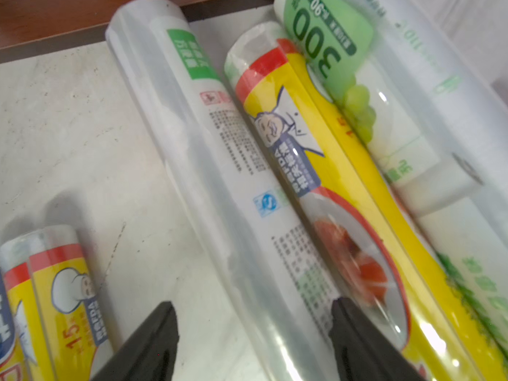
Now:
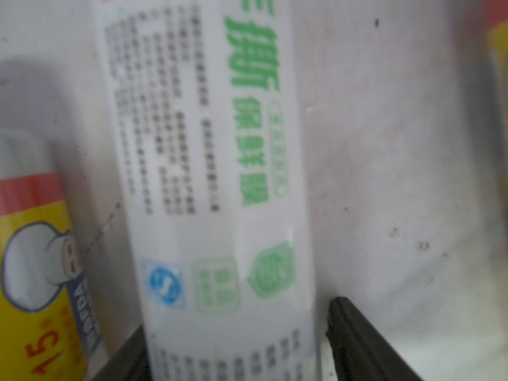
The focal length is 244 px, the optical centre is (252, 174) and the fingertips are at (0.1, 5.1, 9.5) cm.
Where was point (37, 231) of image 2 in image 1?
[67, 272]
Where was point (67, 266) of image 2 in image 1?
[84, 291]
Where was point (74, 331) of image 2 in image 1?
[88, 327]
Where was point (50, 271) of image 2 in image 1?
[75, 293]
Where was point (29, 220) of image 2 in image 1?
[64, 267]
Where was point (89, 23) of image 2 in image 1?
[93, 165]
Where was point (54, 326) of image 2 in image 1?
[77, 322]
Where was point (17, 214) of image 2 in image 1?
[59, 264]
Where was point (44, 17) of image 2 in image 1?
[72, 169]
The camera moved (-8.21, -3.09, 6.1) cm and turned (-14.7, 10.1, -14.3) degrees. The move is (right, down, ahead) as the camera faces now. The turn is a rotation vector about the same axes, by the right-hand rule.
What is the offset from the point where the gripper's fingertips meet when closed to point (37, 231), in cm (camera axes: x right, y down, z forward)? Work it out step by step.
In image 1: (67, 272)
Lens distortion: small, but non-square pixels can throw off triangulation
Estimated depth ≈ 7.9 cm
Right of the camera ≈ -7.0 cm
Down from the camera ≈ 1.7 cm
Offset = (right, down, depth) - fingertips = (-7.0, 1.7, 7.9) - (0.1, 5.1, 9.5) = (-7.1, -3.4, -1.6) cm
Would the fingertips close on that exact spot? no
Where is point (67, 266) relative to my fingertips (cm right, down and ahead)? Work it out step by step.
In image 1: (84, 291)
Lens distortion: small
Corrected for the turn = (84, 291) rotated by (14.7, -10.1, 14.3) degrees = (7, 181)
Disparity in y = 181 - 266 = -85 px
Pixels from centre = 181 - 174 = 7 px
Depth = (focal length × move down - pixels from centre × move ahead) / disparity = (244 × (-3.09) - 7 × 6.1) / (-85) = (-753.96 - 42.7) / (-85) = -796.66 / (-85) = 9.4 cm
Right of the camera ≈ -7.1 cm
Down from the camera ≈ 3.3 cm
Offset = (right, down, depth) - fingertips = (-7.1, 3.3, 9.4) - (0.1, 5.1, 9.5) = (-7.2, -1.8, -0.1) cm
Would the fingertips close on that exact spot? no
